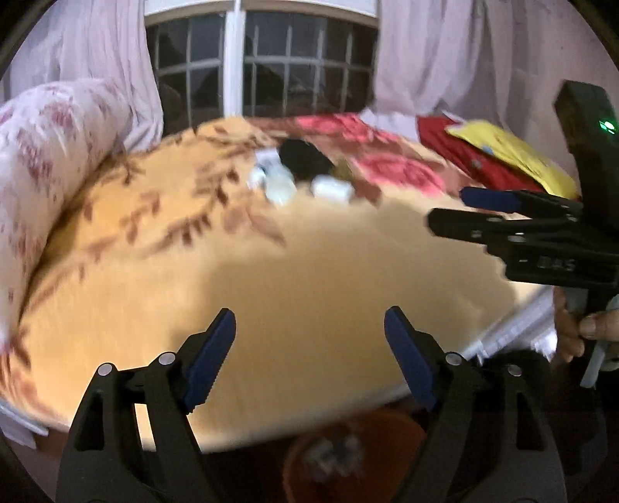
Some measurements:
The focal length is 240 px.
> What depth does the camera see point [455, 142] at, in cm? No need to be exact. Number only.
54
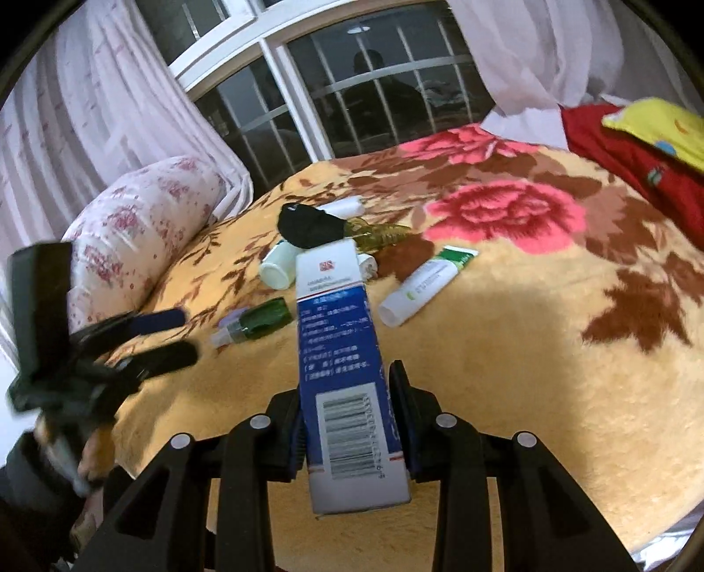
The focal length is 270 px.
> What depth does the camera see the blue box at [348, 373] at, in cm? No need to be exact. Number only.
9
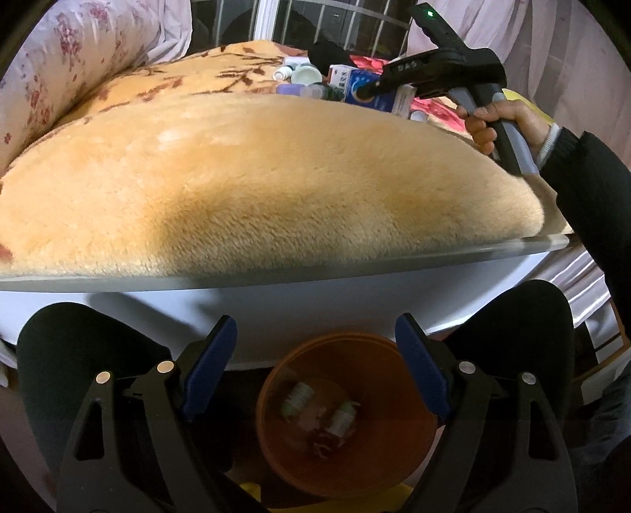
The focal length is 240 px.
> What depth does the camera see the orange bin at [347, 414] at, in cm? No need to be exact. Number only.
42
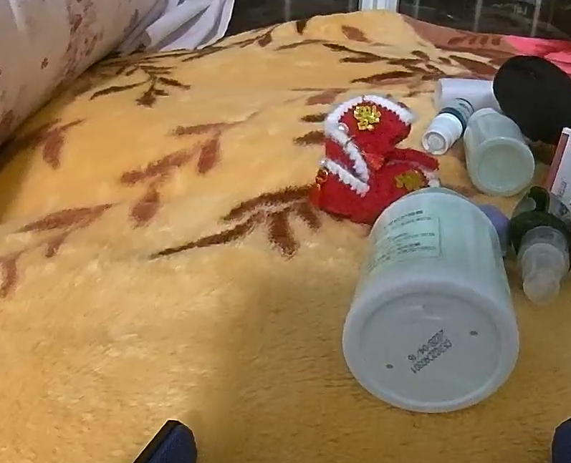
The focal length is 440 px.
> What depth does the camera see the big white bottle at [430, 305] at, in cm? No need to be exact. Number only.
10
